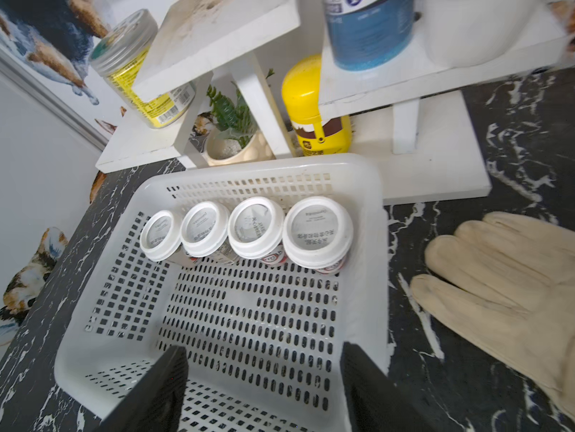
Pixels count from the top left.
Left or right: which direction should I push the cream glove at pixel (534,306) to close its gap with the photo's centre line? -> left
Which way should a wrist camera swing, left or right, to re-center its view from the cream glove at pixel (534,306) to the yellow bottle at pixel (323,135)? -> left
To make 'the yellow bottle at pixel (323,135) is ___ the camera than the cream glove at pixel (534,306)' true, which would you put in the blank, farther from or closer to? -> farther from
